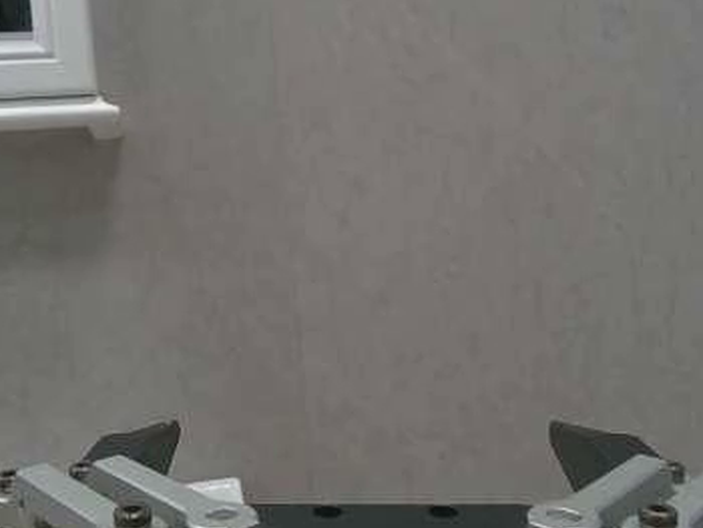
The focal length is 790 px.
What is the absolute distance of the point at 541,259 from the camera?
924mm

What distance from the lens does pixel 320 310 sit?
0.850m

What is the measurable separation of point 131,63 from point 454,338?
0.463 m

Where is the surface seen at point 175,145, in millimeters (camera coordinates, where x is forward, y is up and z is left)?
(803, 124, 183)

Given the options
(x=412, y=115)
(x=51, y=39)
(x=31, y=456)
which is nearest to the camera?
(x=51, y=39)

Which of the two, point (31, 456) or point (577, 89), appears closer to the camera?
point (31, 456)

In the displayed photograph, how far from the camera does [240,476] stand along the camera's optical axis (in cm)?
83.1

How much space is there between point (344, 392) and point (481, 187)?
11.04 inches

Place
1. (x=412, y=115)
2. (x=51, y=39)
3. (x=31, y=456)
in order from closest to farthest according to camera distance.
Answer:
(x=51, y=39)
(x=31, y=456)
(x=412, y=115)

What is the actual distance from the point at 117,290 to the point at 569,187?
0.531 meters

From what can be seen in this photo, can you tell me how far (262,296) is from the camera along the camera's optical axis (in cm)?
83.1

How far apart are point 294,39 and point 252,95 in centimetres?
7.8

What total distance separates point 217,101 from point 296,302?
0.752 ft

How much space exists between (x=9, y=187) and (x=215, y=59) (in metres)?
0.248

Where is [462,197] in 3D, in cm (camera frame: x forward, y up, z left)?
(89.4, 7.6, -12.6)

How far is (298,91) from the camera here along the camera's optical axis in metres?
0.838

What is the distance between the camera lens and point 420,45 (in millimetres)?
875

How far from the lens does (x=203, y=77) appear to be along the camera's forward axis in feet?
2.658

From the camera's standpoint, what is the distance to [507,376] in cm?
91.5

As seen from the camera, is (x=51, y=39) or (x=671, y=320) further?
(x=671, y=320)

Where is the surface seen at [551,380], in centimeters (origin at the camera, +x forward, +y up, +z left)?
(93.1, -13.8, -23.6)

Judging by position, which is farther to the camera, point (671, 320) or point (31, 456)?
point (671, 320)

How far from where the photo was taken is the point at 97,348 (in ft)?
2.580
